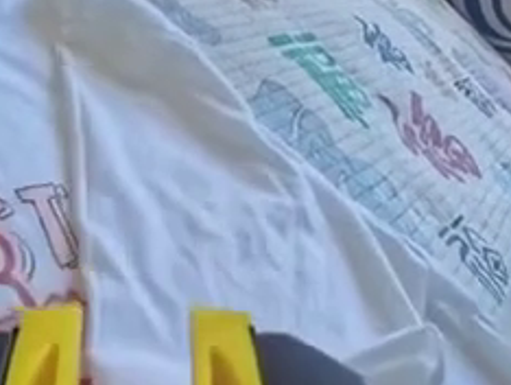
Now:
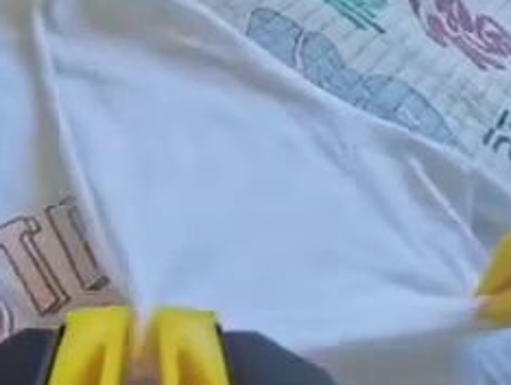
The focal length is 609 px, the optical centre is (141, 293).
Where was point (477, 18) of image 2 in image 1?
[446, 137]
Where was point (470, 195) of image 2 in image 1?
[423, 283]
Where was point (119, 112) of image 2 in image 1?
[143, 128]
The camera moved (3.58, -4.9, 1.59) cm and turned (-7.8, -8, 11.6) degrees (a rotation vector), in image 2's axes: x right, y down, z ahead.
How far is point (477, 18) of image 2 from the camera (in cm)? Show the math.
In image 1: (446, 137)
Lens distortion: too large to triangulate
Estimated depth ≈ 49.9 cm
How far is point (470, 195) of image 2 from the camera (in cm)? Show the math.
In image 1: (423, 283)
Lens distortion: too large to triangulate
Estimated depth ≈ 34.8 cm
